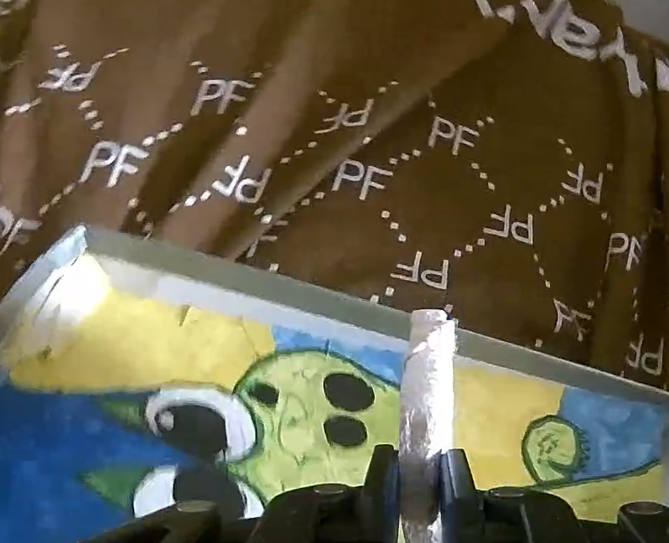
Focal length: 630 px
Is the gap between the camera and the spot at (483, 266) smaller than 17 centimetres? True or false?
False
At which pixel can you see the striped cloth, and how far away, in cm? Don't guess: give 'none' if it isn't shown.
none
What is the depth value of the brown quilt located at (329, 140)? Don't guess: give 'none' if it isn't shown.
37.1 centimetres.
